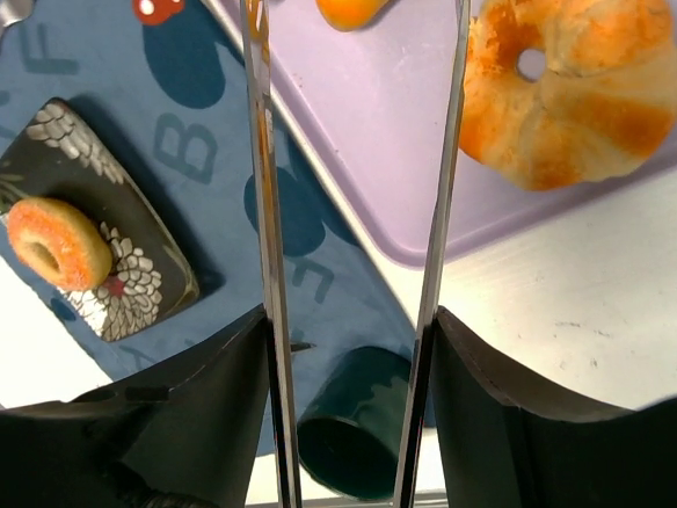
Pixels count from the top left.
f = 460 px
(1) What lateral correction lines the TCP up with the doughnut @ (x=604, y=106)? In millimeters, please.
Solution: right by 108
(2) Would moving the gripper 81 mm in its pointing direction leave it still before the purple tray @ (x=364, y=94)?
Solution: Yes.
(3) How far is the bread @ (x=349, y=2) laterally from where the fingertips are? In millimeters, please.
Solution: left by 6
(4) What lateral correction lines the TCP up with the purple tray @ (x=364, y=94)? In millimeters, please.
Solution: right by 1
(5) What's the depth of the doughnut @ (x=604, y=106) in this frame? In millimeters, please.
Solution: 197
